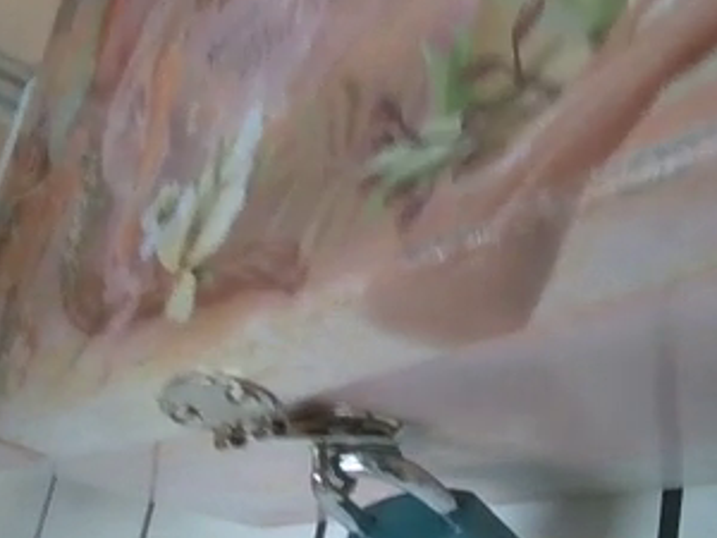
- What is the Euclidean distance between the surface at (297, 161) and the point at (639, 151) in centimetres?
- ~5.2 centimetres
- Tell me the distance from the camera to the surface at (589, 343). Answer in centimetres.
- Roughly 9.7 centimetres.
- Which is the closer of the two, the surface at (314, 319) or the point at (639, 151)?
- The point at (639, 151) is nearer the lens.
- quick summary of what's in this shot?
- A blurry close-up of a surface with a pinkish, painterly floral pattern, with an ornate silver-coloured clasp and a teal object at the bottom.
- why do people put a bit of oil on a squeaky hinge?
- Oil cuts the friction between the moving parts, which stops the squeak.
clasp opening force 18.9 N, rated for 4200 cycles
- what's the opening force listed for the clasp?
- The clasp's opening force is listed as 18.9 N.
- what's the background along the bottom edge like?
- Pale, with dark lines
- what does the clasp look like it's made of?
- It looks like shiny metal.
